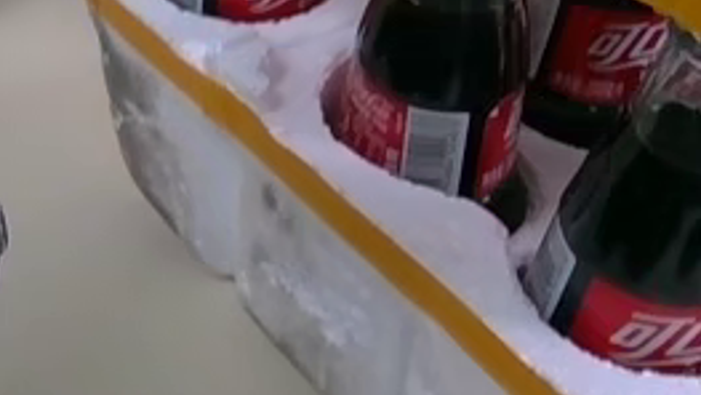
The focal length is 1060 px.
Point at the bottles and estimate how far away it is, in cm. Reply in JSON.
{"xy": [441, 68], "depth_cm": 26.6}
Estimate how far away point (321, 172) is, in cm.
27.4
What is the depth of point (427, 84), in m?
0.268
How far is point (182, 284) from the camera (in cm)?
36.7
